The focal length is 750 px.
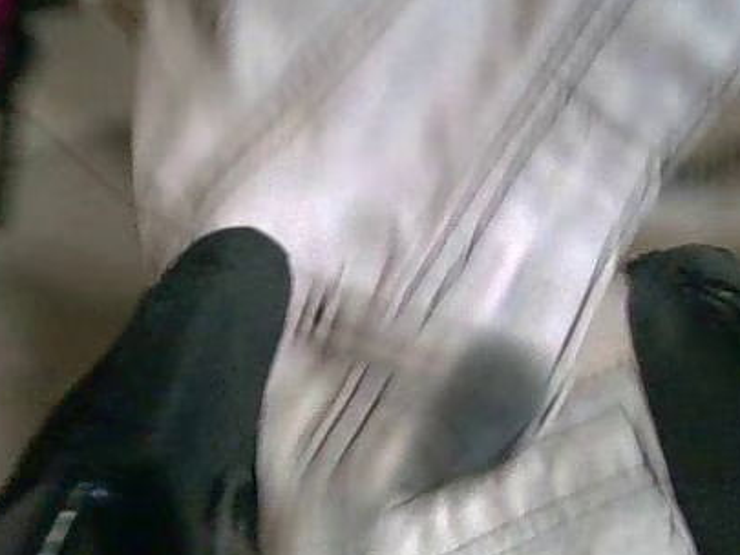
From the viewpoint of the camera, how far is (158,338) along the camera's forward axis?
73 millimetres

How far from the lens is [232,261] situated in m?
0.091

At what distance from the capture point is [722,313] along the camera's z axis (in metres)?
0.079

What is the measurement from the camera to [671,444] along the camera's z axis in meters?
0.090

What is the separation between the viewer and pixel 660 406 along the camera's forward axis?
3.65 inches

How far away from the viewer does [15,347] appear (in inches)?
35.22
